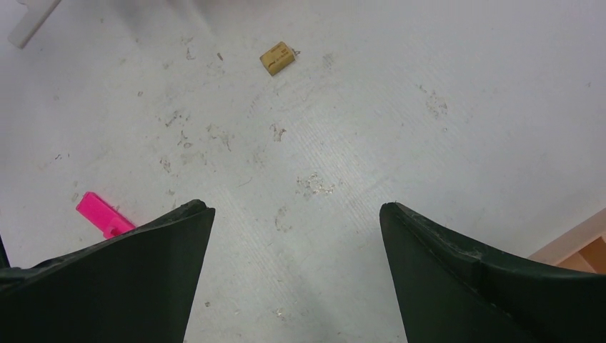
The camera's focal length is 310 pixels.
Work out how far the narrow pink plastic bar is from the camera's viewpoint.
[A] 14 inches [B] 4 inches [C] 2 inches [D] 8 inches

A

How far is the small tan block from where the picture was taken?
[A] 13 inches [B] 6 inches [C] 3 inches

A

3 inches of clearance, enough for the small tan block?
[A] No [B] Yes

B

